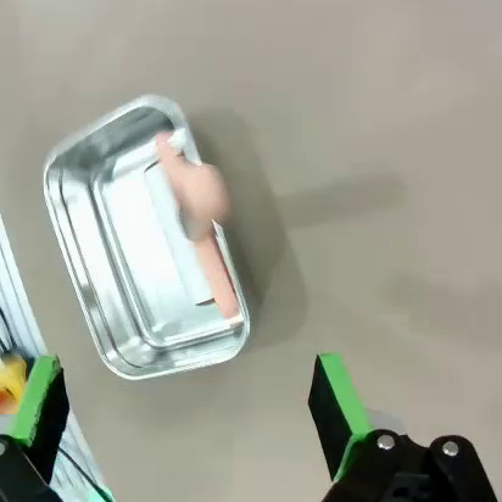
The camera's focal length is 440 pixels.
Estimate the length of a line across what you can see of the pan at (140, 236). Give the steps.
True size ~ 18.9 cm
Edges: (102, 117), (183, 370)
Size in the image = sqrt((183 - 102)**2 + (370 - 117)**2) = 266 px
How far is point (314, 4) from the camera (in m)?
0.287
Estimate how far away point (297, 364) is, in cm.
33.0
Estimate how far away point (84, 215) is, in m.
0.365
